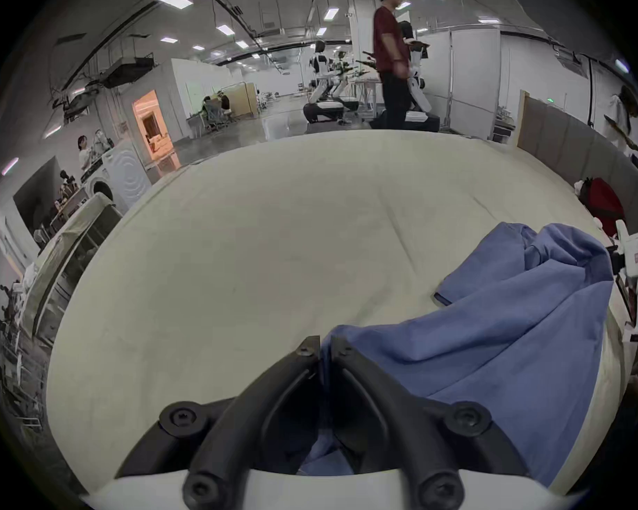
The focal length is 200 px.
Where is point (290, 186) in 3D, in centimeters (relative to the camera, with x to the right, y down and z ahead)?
(-6.0, -14.5, 39.7)

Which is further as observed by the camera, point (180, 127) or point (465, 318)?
point (180, 127)

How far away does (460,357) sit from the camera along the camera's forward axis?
12.0cm

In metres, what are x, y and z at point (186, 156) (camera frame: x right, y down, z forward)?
(-2.962, -2.178, 3.390)

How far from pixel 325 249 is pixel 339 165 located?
290 millimetres

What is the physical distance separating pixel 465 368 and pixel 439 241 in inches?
6.99

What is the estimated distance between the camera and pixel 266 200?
0.370m

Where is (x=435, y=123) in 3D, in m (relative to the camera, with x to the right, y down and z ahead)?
(1.379, -1.569, 1.737)

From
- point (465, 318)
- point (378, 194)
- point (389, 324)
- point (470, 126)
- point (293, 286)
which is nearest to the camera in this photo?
point (465, 318)

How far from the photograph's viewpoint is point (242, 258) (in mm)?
265

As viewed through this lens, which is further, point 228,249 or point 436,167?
point 436,167

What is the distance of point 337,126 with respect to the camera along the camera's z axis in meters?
2.654

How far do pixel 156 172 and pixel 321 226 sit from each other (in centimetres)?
482.9

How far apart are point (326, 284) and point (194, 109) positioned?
7587 millimetres

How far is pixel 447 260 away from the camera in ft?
0.718

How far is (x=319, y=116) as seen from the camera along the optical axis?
2.868m

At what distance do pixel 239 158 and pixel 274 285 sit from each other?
0.589 metres

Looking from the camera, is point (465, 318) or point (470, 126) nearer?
point (465, 318)

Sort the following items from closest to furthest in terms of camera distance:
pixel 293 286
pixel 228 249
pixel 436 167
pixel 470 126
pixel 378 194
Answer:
1. pixel 293 286
2. pixel 228 249
3. pixel 378 194
4. pixel 436 167
5. pixel 470 126

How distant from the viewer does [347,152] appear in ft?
1.680

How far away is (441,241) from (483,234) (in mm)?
91

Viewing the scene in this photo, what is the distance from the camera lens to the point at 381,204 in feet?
1.033

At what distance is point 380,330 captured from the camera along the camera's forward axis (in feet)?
0.452
